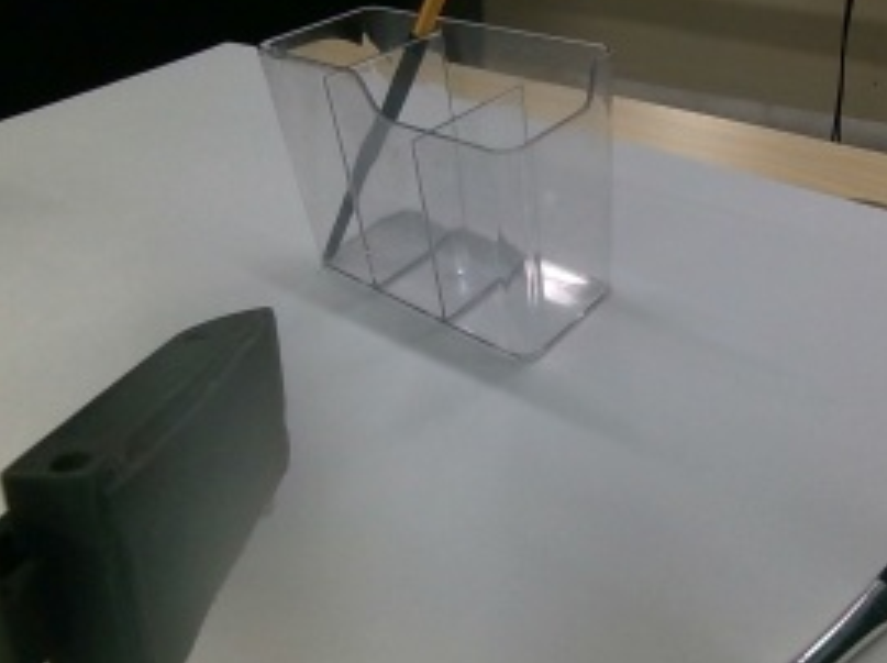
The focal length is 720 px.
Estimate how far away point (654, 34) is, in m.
1.558
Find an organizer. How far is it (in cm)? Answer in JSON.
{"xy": [443, 94], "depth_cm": 29.8}
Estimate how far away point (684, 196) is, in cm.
35.7
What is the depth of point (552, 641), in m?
0.180
